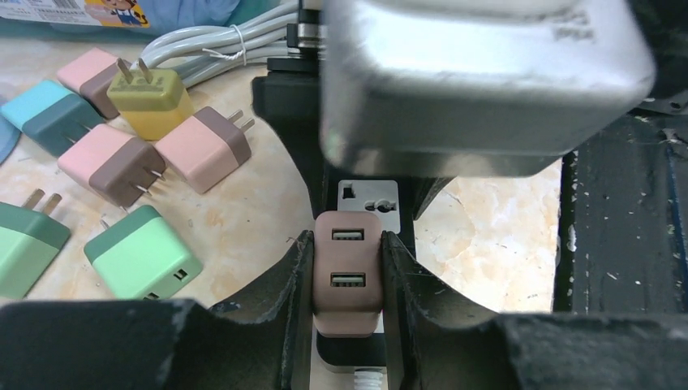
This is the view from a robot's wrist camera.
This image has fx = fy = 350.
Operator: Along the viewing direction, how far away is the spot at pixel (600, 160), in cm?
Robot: About 24.5 centimetres.
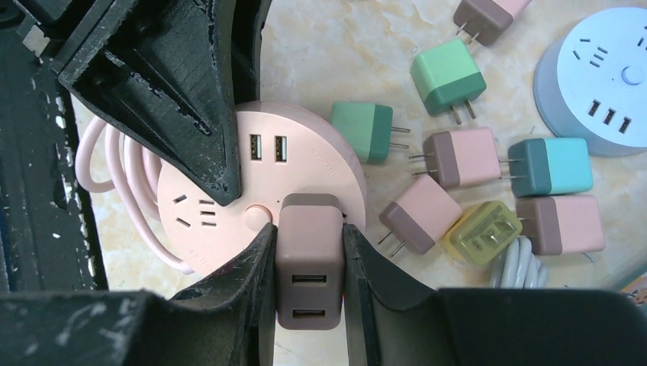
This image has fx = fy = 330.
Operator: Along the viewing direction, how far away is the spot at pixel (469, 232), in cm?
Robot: About 21.1 centimetres.
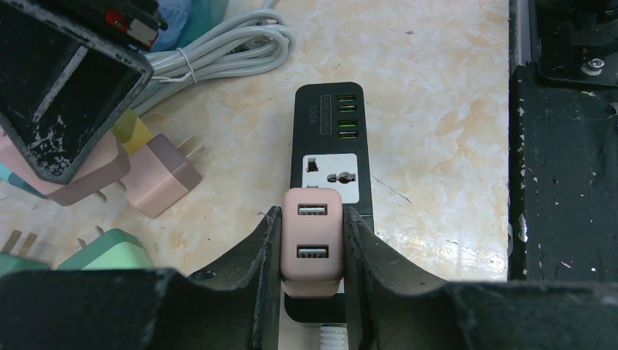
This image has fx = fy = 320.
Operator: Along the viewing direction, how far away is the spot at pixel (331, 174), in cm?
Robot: About 19.1 centimetres.
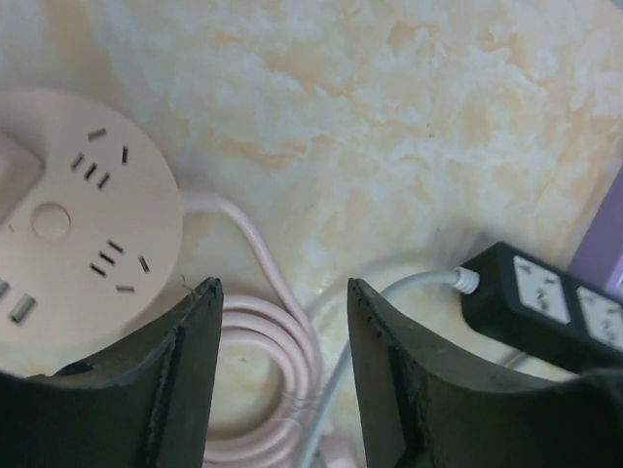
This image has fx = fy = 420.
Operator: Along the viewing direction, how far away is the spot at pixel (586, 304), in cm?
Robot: About 26.1 centimetres.
